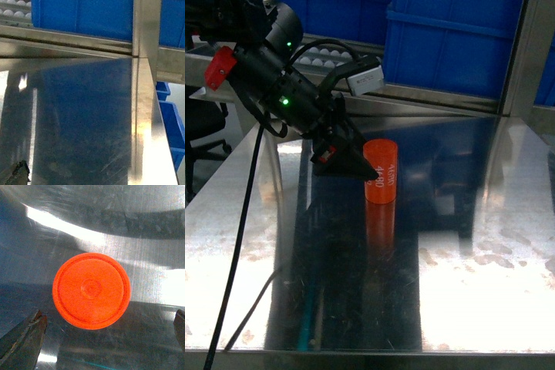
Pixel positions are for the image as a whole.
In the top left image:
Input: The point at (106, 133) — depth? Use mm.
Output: 461 millimeters.
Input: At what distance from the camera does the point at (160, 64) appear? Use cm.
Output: 79.6 centimeters from the camera.
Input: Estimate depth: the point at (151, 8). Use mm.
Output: I'd estimate 671 millimeters.
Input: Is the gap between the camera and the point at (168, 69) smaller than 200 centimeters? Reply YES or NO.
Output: YES
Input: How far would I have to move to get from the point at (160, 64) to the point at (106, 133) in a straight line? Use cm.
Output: They're about 40.2 centimeters apart.
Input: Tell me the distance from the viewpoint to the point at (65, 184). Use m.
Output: It's 0.365 meters away.
